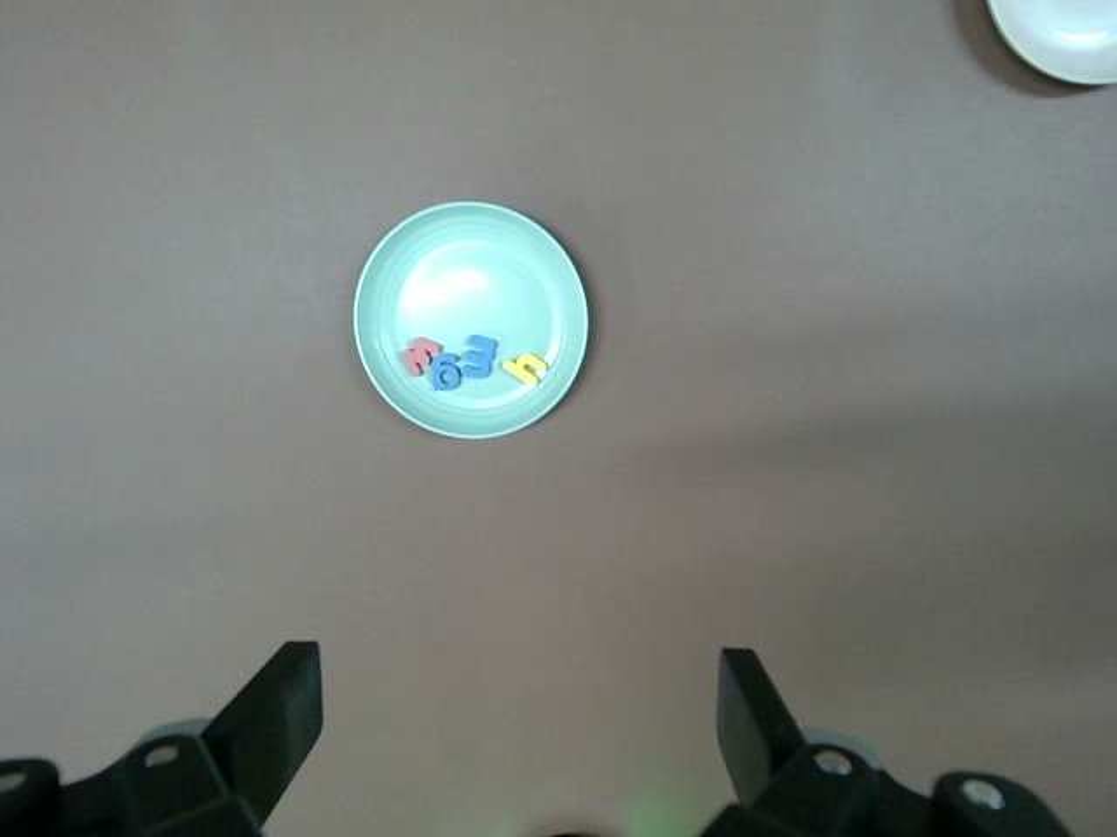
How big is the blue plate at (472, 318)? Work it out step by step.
True size: about 19.8 cm
Edge pixels: (471, 203), (471, 436)
Apparent size = 436 - 203 = 233 px
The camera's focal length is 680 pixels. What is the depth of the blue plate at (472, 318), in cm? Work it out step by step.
Depth = focal length * true size / apparent size = 680 * 19.8 / 233 = 57.8 cm
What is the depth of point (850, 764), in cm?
10.4
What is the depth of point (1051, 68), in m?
0.539
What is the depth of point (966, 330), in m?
0.597
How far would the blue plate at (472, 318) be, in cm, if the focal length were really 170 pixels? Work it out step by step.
Depth = focal length * true size / apparent size = 170 * 19.8 / 233 = 14.4 cm
